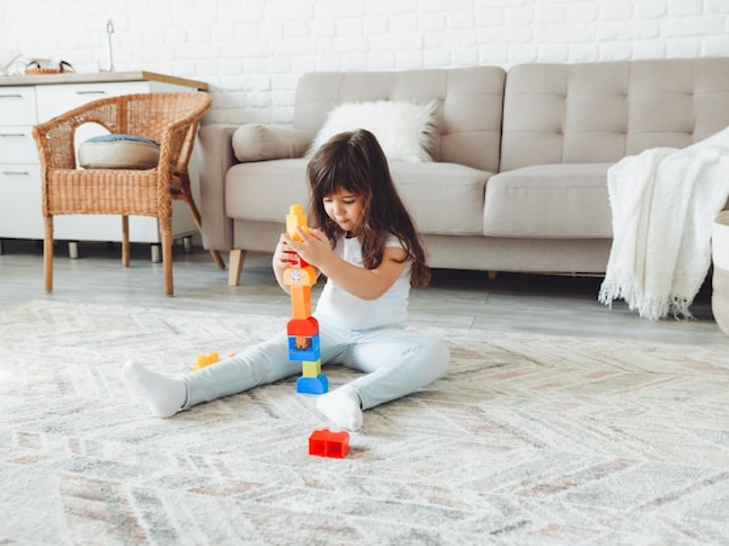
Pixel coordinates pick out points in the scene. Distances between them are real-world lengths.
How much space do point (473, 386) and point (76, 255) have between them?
237cm

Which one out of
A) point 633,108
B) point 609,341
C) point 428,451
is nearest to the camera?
point 428,451

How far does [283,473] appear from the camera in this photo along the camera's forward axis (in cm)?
109

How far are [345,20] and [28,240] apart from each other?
196 cm

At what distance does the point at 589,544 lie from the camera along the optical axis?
0.89m

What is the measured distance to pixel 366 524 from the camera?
936mm

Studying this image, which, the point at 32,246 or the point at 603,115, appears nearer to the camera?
the point at 603,115

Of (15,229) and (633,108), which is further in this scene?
(15,229)

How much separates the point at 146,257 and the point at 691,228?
2283 millimetres

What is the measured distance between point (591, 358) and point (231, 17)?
2.44m

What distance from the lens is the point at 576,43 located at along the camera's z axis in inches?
117

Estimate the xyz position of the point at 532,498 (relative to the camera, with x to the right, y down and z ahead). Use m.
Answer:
(0.23, 0.31, 1.01)

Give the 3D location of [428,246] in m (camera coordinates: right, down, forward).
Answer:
(0.21, -0.09, 2.40)

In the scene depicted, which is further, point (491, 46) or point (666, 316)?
point (491, 46)

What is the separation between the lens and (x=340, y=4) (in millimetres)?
3213

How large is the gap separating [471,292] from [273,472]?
1515 mm

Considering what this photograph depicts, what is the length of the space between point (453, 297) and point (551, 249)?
1.17 feet

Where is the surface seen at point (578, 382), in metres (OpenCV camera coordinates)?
(0.44, 0.23, 1.52)

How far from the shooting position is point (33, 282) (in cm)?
272

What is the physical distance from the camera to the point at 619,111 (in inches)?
106

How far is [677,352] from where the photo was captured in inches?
69.1

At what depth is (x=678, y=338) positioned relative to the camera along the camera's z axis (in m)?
1.92

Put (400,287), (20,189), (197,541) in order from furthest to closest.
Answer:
(20,189), (400,287), (197,541)
